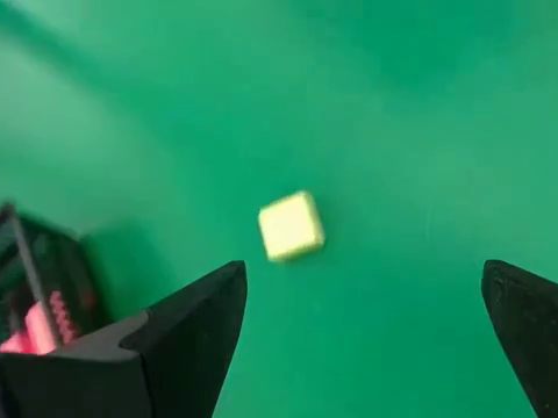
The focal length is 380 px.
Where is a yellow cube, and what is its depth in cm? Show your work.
Pixel: (292, 226)
Edge pixels: (262, 237), (320, 216)
Apparent size = √((320 - 262)² + (237 - 216)²) = 62 px
Real size ≈ 3.6 cm
Distance from the camera = focal length × real size / apparent size = 380 × 3.6 / 62 = 22.1 cm
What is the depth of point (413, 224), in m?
0.20
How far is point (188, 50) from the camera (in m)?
0.29
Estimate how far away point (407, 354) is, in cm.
19.4
